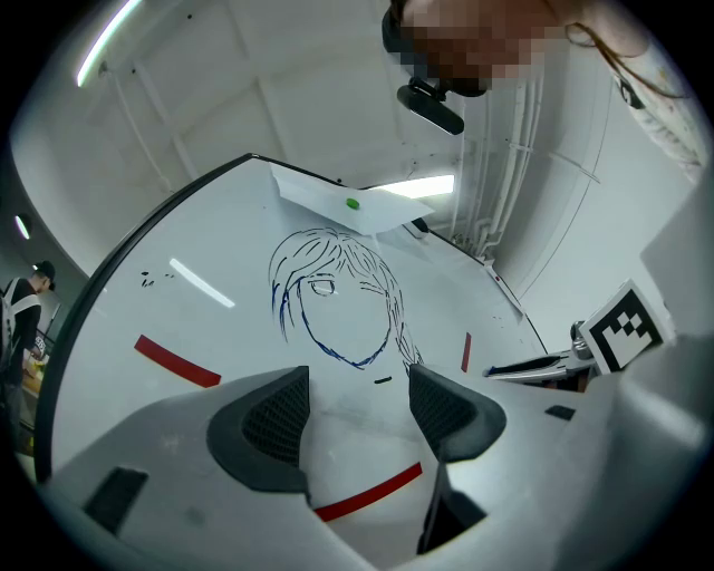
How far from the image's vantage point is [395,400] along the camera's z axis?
4.61 inches

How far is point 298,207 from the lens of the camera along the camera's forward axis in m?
0.226

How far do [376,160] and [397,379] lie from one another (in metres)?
2.414

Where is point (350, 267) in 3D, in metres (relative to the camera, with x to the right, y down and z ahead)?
(-0.010, -0.022, 0.197)

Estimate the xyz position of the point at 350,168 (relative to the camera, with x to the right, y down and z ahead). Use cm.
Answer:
(-10.8, -151.2, 192.0)

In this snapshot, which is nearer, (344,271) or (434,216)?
(344,271)

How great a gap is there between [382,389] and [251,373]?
9.4cm

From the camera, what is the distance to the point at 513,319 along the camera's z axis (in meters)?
0.438

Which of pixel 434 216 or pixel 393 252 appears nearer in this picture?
pixel 393 252

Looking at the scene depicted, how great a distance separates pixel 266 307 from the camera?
0.118 metres

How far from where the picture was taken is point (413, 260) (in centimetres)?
29.5

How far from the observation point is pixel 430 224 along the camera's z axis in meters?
2.549

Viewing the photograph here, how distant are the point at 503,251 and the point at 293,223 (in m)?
3.269

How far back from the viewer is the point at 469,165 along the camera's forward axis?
1.797 metres

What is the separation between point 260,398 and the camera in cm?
5.0

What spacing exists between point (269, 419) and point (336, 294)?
11.8cm

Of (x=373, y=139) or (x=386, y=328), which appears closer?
(x=386, y=328)
